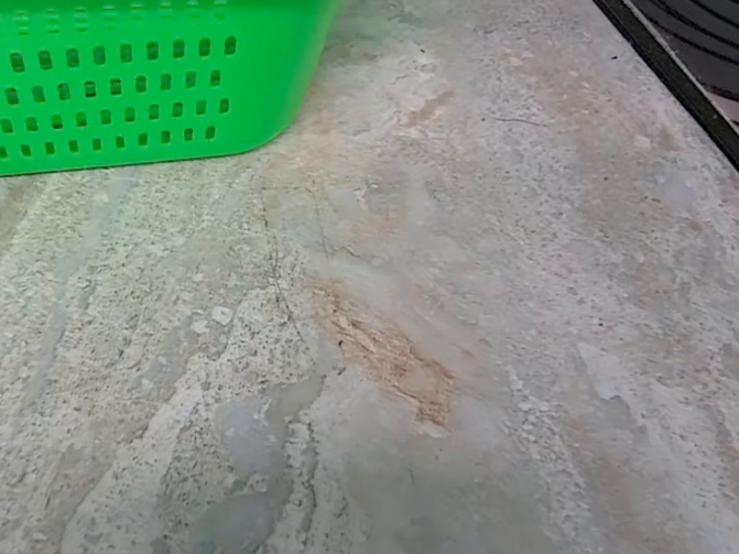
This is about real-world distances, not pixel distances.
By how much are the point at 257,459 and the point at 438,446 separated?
0.159 ft

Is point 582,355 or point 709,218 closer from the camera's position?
point 582,355

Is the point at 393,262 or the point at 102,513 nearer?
the point at 102,513

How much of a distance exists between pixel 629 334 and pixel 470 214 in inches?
2.30

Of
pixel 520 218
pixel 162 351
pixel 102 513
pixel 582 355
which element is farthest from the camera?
pixel 520 218

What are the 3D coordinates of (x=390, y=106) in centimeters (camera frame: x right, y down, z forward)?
(0.6, -6.1, 28.8)

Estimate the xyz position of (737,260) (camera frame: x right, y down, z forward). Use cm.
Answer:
(11.5, -0.6, 27.1)

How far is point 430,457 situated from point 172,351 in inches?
2.93

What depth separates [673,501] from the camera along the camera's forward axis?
21.2 cm

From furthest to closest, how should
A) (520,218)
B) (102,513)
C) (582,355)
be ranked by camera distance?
1. (520,218)
2. (582,355)
3. (102,513)

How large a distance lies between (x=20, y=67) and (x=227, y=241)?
81 mm

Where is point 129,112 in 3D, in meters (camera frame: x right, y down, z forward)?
(-0.074, -0.047, 0.216)

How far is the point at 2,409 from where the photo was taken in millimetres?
184

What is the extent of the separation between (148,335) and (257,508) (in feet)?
0.185

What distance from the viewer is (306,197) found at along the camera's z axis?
25.2 centimetres

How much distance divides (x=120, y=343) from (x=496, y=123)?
0.536 feet

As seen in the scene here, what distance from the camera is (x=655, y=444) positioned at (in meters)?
0.222

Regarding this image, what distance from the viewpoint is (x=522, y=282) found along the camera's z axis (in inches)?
9.75

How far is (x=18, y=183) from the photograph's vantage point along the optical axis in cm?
23.0

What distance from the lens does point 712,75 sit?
41.2 centimetres

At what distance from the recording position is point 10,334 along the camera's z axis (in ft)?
0.647

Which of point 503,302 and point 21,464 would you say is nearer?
point 21,464

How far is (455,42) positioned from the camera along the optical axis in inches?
12.63
